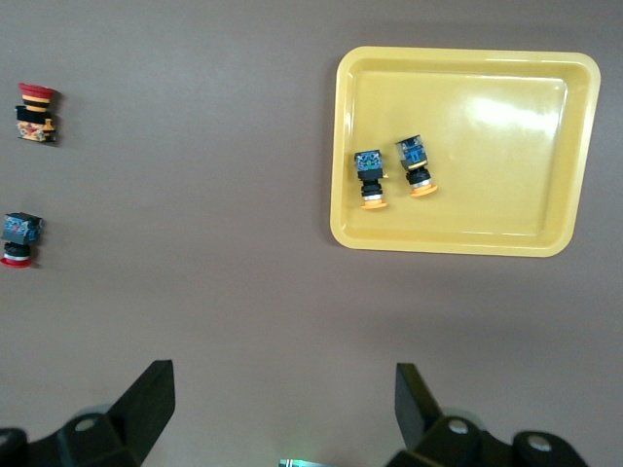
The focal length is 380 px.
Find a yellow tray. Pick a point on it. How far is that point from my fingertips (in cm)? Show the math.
Where the fingertips would meet: pixel (289, 372), depth: about 16.4 cm
Yellow tray: pixel (502, 117), depth: about 50.9 cm
Forward = object depth - fingertip depth = 50.9 - 16.4 = 34.5 cm
Right of the fingertips: about 26.8 cm
Down from the fingertips: about -22.0 cm
Straight-line distance = sqrt(forward^2 + right^2 + down^2) = sqrt(34.5^2 + 26.8^2 + (-22.0)^2) = 48.9 cm
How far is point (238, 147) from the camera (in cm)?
53.3
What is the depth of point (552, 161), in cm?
51.7
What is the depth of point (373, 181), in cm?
51.3
